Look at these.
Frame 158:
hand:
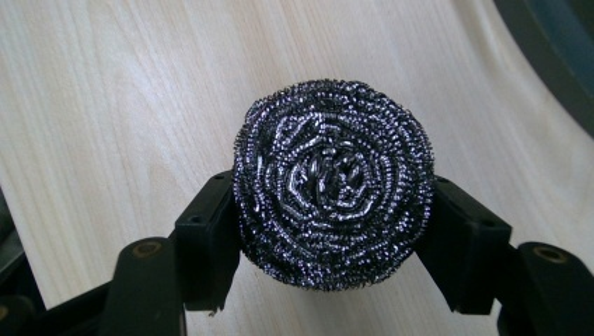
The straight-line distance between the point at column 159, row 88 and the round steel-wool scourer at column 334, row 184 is 10.4 cm.
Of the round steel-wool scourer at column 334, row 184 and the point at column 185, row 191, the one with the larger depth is the point at column 185, row 191.
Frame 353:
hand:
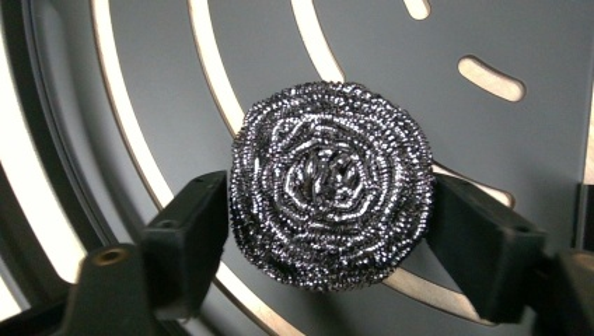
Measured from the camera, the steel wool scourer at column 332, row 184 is 6.8 cm away.
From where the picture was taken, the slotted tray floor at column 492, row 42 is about 10.9 cm away.
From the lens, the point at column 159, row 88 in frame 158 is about 13.4 cm away.
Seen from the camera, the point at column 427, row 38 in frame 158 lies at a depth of 13.2 cm.
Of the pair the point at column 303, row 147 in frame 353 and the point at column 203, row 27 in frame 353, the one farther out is the point at column 203, row 27 in frame 353.
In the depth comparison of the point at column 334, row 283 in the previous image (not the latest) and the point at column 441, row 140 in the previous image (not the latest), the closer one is the point at column 334, row 283 in the previous image (not the latest).
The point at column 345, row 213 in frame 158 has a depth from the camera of 6.8 cm.
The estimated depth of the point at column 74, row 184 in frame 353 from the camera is 12.0 cm.
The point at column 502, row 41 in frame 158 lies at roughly 13.1 cm from the camera.
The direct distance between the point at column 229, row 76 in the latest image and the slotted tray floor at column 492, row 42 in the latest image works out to 9.8 cm.
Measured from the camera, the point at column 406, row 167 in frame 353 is 6.9 cm away.
